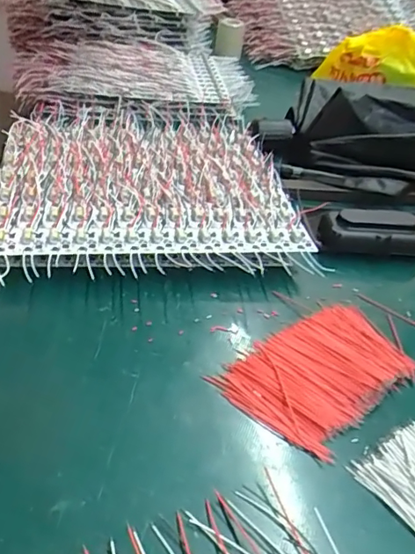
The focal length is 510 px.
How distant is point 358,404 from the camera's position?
1.226 feet

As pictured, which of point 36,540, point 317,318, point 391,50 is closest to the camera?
point 36,540

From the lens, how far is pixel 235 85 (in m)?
0.762

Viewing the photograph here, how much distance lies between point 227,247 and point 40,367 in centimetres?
19.6

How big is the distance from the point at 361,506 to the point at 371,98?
1.521 ft

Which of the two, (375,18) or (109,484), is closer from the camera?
(109,484)

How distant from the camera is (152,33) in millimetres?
896

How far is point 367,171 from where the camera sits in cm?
61.5

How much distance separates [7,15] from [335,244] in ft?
2.222

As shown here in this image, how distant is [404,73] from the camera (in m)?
0.765

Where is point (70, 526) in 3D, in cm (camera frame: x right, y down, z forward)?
(-7.8, 14.2, 28.1)

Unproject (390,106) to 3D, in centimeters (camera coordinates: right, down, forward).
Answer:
(20.9, -19.3, 61.3)

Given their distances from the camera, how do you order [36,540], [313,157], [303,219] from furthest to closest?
[313,157] > [303,219] > [36,540]

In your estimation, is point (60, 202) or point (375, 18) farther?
point (375, 18)

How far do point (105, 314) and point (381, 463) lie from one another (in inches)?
9.20

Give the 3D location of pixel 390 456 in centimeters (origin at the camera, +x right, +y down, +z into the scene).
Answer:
(12.0, 11.9, 34.0)

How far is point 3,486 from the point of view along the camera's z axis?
0.964ft

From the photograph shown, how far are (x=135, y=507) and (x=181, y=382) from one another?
106 millimetres

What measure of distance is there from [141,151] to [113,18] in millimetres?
414

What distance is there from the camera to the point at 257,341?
41.3 cm

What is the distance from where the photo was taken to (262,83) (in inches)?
36.80

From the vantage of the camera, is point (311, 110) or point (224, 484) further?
point (311, 110)

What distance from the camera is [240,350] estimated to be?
15.96 inches
